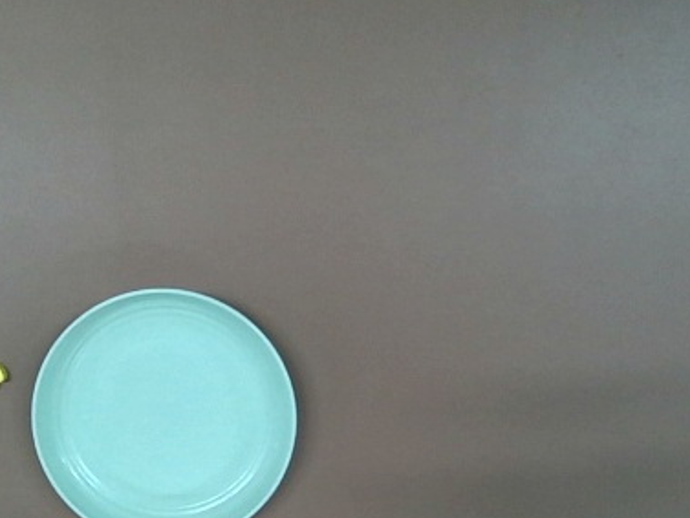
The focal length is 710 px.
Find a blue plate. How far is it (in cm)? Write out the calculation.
Location: (163, 399)
Edges: (32, 418), (295, 418)
Apparent size = 295 - 32 = 263 px
Actual size: about 19.8 cm
Depth = focal length * actual size / apparent size = 710 * 19.8 / 263 = 53.5 cm
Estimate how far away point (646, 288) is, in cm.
53.5
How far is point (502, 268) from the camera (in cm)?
53.4
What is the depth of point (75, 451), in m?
0.553
